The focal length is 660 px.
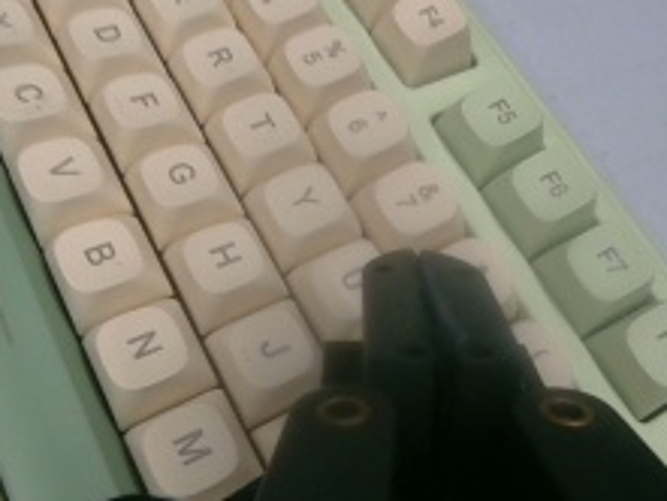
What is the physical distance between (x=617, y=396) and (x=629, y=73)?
0.131 metres

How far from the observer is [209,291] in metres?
0.116

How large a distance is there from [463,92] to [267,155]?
50 mm

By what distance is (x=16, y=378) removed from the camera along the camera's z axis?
0.344ft

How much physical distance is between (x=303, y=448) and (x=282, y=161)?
74 millimetres

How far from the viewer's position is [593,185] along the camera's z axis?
130 mm

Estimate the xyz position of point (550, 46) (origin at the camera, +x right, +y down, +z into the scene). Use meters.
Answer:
(0.069, -0.065, 0.209)

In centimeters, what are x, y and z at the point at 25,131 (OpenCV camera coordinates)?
(-5.7, -2.2, 12.5)

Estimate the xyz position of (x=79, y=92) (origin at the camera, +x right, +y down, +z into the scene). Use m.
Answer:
(-0.052, -0.032, 0.139)

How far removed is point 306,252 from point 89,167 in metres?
0.043

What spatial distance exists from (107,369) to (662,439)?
3.92 inches

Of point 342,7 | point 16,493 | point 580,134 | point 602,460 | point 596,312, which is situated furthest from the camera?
point 580,134

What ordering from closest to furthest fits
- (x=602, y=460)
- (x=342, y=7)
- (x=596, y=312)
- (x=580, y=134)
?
(x=602, y=460) < (x=596, y=312) < (x=342, y=7) < (x=580, y=134)

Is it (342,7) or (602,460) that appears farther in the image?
(342,7)

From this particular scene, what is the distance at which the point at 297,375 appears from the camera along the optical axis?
0.361ft

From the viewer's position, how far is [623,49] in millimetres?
215

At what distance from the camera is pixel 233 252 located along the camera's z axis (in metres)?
0.120

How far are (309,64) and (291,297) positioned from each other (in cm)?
5.0

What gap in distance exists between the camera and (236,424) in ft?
0.356

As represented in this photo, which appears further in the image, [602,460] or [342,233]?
[342,233]

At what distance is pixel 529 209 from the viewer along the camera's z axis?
0.128 metres

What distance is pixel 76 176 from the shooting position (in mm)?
122

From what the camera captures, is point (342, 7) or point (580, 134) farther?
point (580, 134)
